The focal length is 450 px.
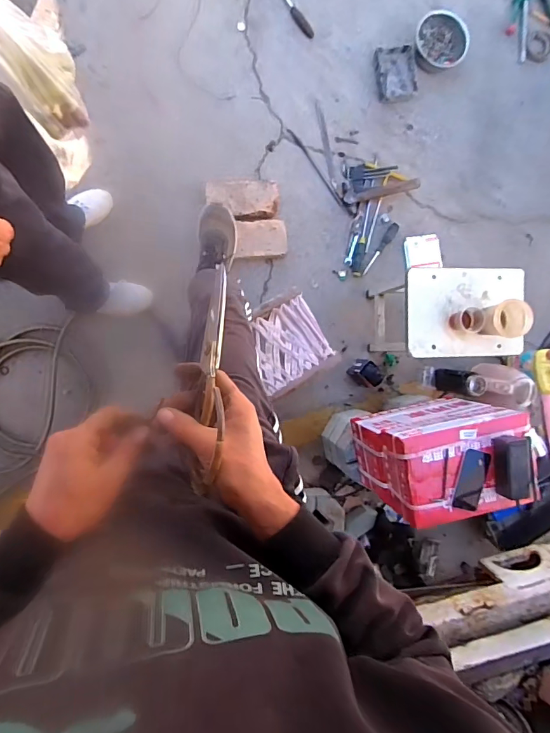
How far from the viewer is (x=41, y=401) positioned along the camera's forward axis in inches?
50.87

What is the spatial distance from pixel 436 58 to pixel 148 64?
3.031 ft

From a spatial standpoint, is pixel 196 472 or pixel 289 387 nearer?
pixel 196 472

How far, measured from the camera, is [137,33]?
136.5 cm

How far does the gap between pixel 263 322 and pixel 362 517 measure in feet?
2.503

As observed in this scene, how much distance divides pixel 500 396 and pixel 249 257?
0.861m

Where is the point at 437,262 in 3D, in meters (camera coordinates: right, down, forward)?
(0.537, -0.342, 1.467)

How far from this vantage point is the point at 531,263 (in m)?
1.570

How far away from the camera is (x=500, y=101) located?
1.501m

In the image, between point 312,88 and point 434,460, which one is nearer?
point 434,460

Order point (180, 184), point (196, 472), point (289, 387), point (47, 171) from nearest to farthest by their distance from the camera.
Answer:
point (196, 472), point (47, 171), point (289, 387), point (180, 184)

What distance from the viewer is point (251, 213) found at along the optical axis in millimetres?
1361

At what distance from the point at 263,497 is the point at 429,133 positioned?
151.2 centimetres

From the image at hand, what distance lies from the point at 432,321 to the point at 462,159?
0.740 metres

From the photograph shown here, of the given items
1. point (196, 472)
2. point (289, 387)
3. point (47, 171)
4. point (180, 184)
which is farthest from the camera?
point (180, 184)

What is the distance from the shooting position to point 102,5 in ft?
4.455

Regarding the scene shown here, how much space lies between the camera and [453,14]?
56.98 inches

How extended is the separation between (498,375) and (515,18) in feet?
3.948

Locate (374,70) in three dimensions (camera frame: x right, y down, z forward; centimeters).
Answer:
(31.8, -94.9, 142.7)

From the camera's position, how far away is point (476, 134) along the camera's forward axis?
1.507 metres

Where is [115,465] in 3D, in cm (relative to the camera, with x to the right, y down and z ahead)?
(-14.3, 8.9, 39.9)

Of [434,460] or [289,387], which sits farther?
[289,387]

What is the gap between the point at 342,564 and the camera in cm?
40.7
